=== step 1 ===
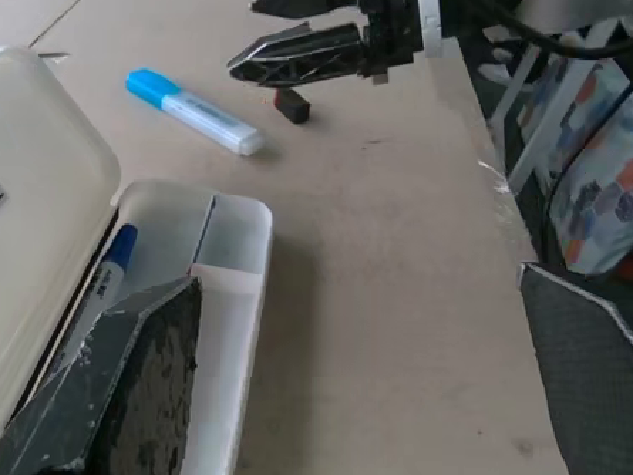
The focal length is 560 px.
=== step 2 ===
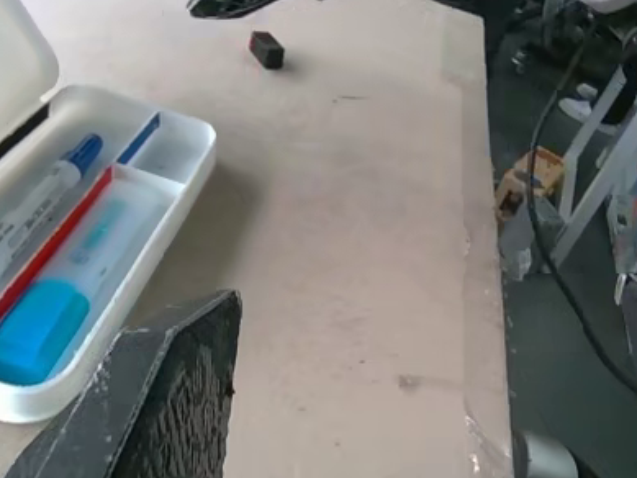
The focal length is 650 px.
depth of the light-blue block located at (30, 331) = 23.3 centimeters
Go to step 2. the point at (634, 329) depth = 9.4 centimeters
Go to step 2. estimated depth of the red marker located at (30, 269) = 25.7 centimeters
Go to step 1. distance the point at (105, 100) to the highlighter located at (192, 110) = 6.0 centimeters
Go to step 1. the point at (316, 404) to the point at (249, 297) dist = 6.0 centimeters
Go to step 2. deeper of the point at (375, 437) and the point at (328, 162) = The point at (328, 162)
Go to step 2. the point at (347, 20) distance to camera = 56.6 centimeters
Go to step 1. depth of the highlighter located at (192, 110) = 37.5 centimeters
